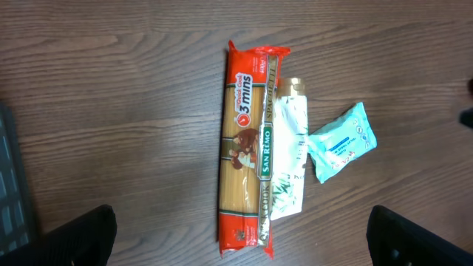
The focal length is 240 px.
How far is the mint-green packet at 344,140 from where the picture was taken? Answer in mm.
387mm
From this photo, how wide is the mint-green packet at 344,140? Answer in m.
0.07m
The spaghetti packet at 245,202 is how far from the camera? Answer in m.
0.34m
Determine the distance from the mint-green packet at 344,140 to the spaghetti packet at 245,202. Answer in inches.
7in
